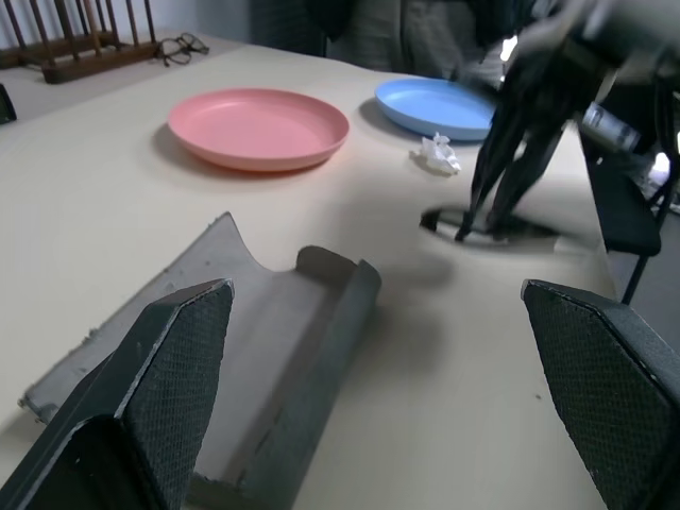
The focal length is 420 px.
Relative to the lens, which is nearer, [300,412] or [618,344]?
[618,344]

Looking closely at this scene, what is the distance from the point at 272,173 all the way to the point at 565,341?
0.360 metres

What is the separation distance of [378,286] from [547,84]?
0.152 m

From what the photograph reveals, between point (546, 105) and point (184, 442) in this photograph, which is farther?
point (546, 105)

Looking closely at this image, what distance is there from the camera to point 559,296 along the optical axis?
88 mm

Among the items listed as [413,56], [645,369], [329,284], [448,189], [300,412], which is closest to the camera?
[645,369]

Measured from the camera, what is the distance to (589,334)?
0.076 metres

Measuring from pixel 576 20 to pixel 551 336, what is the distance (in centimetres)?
20.8

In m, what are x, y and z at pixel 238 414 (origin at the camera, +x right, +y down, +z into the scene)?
(-0.051, 0.078, 0.207)

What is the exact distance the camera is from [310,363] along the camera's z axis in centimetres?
21.3

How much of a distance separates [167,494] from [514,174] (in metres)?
0.249

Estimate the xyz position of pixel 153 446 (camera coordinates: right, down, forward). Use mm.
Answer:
(-28, 28, 62)

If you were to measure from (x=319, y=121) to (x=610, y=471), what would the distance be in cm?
48.6

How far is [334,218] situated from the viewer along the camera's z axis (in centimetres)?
35.7

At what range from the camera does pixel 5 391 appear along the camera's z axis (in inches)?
7.76

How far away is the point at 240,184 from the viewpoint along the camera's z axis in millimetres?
387

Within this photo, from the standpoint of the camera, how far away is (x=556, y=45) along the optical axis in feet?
0.738

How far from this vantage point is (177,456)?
0.228ft

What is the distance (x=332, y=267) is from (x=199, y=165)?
20.8 cm

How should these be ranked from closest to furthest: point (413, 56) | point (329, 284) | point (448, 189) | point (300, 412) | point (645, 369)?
point (645, 369)
point (300, 412)
point (329, 284)
point (448, 189)
point (413, 56)

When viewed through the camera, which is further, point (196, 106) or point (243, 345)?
point (196, 106)

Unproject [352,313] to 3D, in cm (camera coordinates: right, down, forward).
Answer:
(0.6, 3.2, 24.1)

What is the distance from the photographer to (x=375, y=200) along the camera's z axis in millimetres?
390
